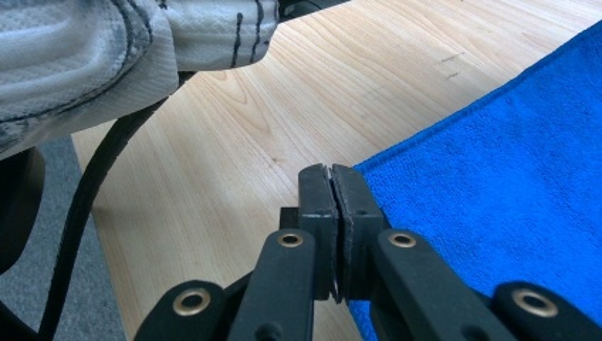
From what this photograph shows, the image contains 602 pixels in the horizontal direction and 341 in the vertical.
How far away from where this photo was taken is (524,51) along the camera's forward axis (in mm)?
297

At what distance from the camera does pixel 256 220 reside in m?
0.188

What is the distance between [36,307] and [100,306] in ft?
0.562

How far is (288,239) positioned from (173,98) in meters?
0.230

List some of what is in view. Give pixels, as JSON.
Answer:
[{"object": "blue cloth", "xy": [499, 186]}, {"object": "thick black cable", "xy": [91, 186]}, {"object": "white sleeve", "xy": [91, 58]}]

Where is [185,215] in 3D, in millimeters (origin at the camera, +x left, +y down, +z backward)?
(71, 28, -191)

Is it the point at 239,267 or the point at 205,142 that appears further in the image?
the point at 205,142

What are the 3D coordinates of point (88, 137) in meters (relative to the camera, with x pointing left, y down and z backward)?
(0.163, -0.025, -0.236)

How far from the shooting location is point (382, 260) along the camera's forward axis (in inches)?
2.55

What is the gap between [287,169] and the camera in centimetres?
21.2

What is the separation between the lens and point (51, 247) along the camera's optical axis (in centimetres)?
83.9

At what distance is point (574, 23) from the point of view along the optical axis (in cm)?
32.8

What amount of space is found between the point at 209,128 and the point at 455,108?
7.71 inches

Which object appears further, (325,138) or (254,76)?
(254,76)

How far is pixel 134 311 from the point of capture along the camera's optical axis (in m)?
0.156

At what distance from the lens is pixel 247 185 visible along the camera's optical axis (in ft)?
0.669

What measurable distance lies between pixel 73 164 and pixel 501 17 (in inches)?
47.40

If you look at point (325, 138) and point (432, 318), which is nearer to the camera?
point (432, 318)
